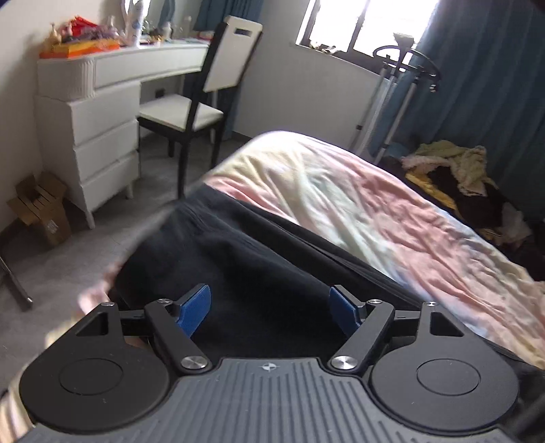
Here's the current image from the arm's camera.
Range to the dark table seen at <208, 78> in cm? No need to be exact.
Not in view

Find a white dressing table. Give the pixel, then the depth in cm.
<112, 68>, 64 cm

